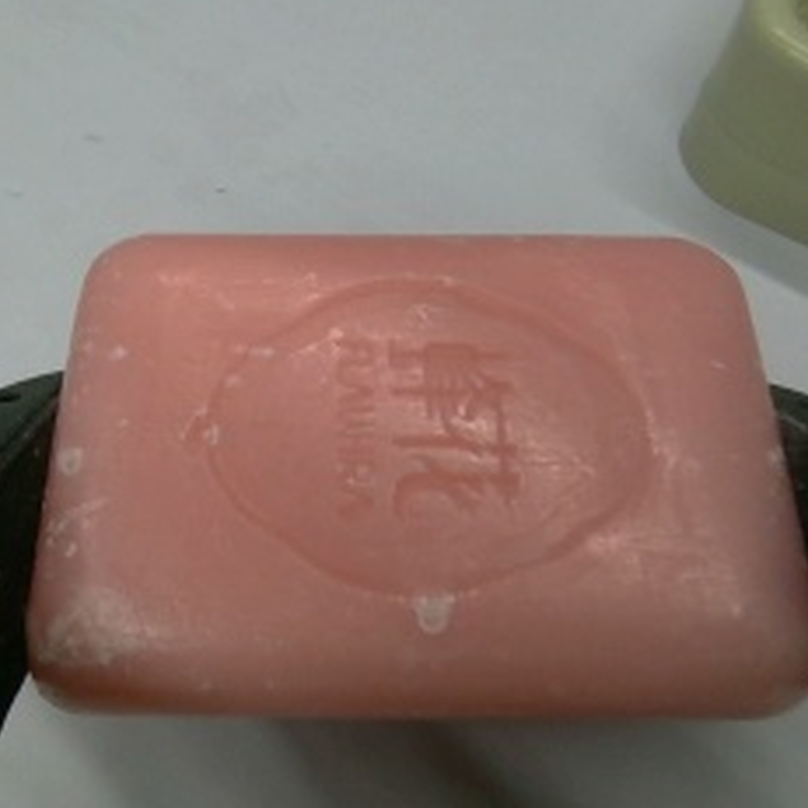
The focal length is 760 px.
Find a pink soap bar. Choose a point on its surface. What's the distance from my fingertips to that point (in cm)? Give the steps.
Where the fingertips would meet: pixel (391, 432), depth ≈ 11.2 cm
Pink soap bar: pixel (417, 505), depth ≈ 6.9 cm
Forward = object depth - fingertip depth = 6.9 - 11.2 = -4.3 cm
Right of the fingertips ≈ -0.1 cm
Down from the fingertips ≈ 0.4 cm
Distance = √(forward² + right² + down²) = √((-4.3)² + (-0.1)² + 0.4²) = 4.3 cm
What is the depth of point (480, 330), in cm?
7.7
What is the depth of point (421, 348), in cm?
7.6
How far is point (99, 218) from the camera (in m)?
0.17
